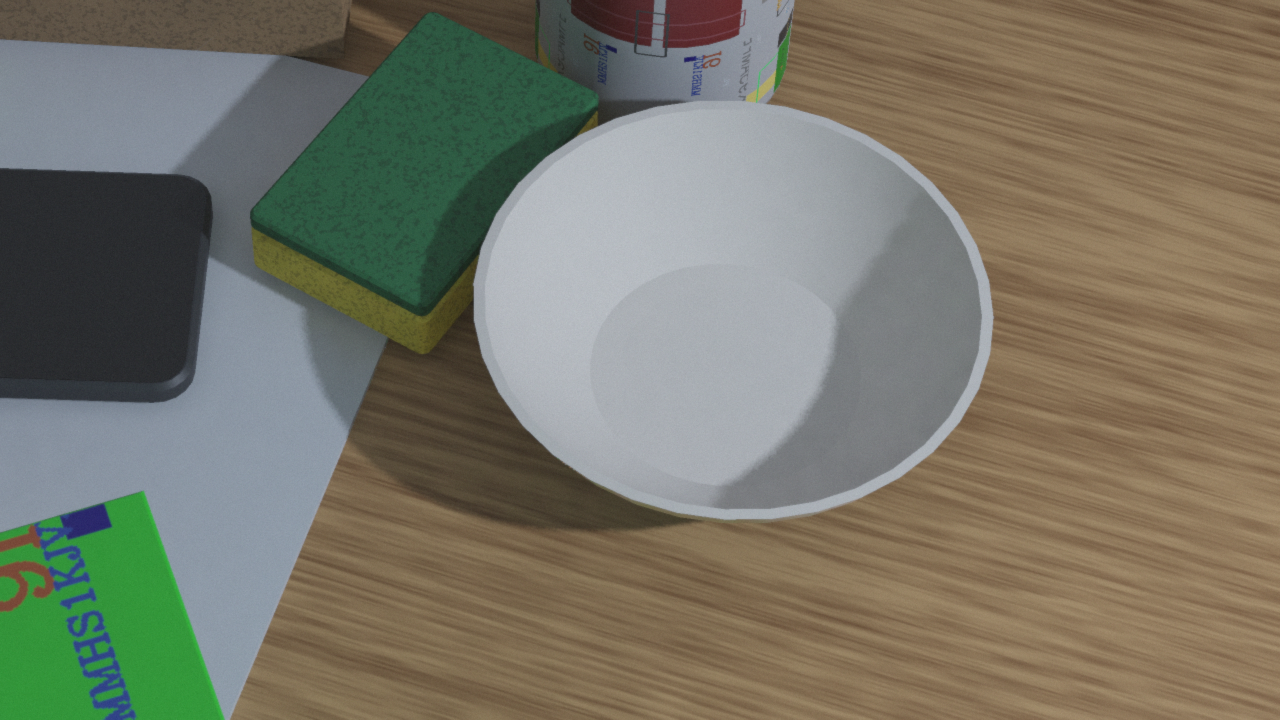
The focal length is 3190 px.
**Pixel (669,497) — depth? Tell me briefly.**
Depth: 82.8 centimeters.

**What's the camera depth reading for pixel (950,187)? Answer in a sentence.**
It's roughly 91.1 centimeters from the lens.

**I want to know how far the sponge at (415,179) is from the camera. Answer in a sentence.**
I'd say 87.1 centimeters.

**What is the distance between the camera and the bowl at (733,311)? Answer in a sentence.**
The bowl at (733,311) sits about 87.7 centimeters away.

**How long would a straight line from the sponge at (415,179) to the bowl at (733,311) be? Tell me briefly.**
Straight line: 9.4 centimeters.

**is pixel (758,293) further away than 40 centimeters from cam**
yep

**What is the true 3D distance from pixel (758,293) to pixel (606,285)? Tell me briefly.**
Roughly 4.2 centimeters.

